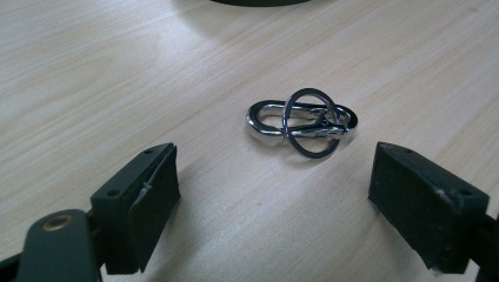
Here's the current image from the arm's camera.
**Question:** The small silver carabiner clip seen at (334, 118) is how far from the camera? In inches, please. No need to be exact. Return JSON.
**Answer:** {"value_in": 4}

